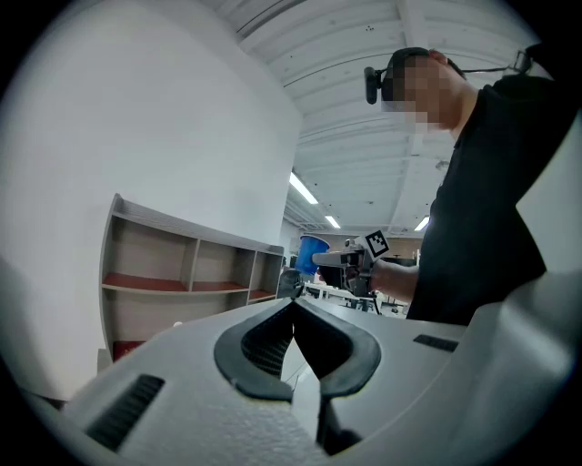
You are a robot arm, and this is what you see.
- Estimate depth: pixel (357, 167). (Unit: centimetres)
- 212.0 centimetres
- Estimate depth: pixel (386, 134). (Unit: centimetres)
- 135.5 centimetres
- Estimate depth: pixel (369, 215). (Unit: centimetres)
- 384.4 centimetres
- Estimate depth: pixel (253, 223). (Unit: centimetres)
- 86.9 centimetres
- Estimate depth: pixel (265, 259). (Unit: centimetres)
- 96.6 centimetres
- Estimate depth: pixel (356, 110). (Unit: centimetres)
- 118.5 centimetres
